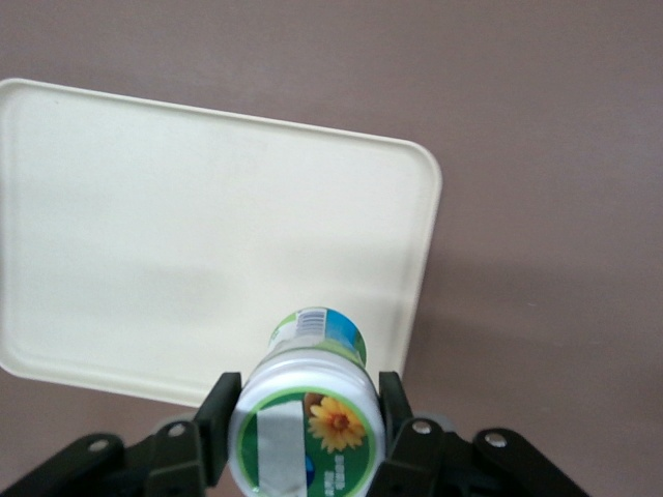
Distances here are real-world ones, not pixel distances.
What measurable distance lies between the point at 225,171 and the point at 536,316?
30.3 cm

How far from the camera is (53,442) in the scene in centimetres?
40.3

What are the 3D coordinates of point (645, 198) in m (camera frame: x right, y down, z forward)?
(0.260, -0.043, 0.332)

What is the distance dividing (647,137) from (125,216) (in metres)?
0.447

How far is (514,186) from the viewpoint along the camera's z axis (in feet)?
1.100

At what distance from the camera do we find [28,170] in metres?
0.348

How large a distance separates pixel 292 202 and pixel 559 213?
22.8cm

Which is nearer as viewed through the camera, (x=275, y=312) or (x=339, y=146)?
(x=339, y=146)

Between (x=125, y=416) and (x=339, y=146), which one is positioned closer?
(x=339, y=146)

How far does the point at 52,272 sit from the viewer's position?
36.5 cm

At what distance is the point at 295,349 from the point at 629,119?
33.8 cm

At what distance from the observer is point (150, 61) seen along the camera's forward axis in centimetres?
32.8

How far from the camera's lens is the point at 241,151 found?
1.108 feet

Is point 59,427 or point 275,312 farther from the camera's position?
point 59,427

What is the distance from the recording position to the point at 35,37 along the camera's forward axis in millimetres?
328

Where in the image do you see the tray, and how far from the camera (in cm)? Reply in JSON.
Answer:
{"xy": [155, 238], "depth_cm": 35.5}

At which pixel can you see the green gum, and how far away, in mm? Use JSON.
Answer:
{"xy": [307, 409], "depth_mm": 129}

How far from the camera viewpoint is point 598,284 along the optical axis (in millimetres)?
348

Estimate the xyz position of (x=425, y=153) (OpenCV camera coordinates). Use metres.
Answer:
(0.073, -0.079, 0.329)
